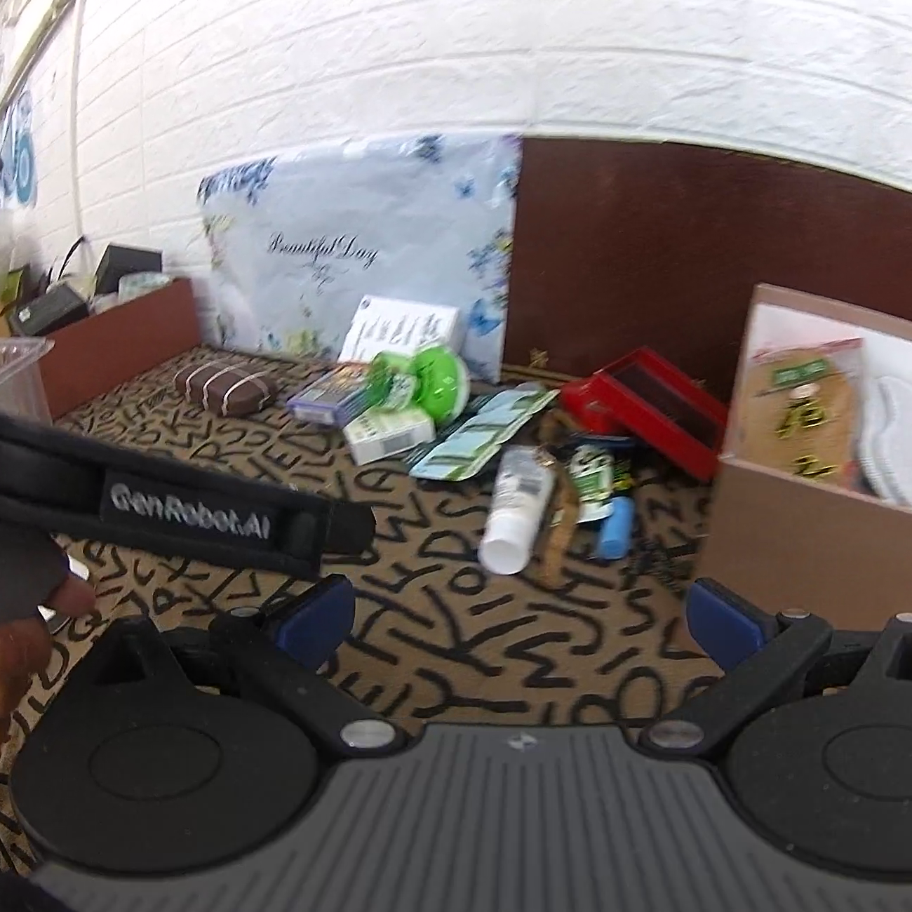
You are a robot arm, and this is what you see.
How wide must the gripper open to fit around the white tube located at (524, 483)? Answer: approximately 3.2 centimeters
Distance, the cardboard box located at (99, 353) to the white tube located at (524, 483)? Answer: approximately 62.9 centimeters
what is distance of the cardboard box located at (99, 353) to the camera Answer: approximately 52.2 centimeters
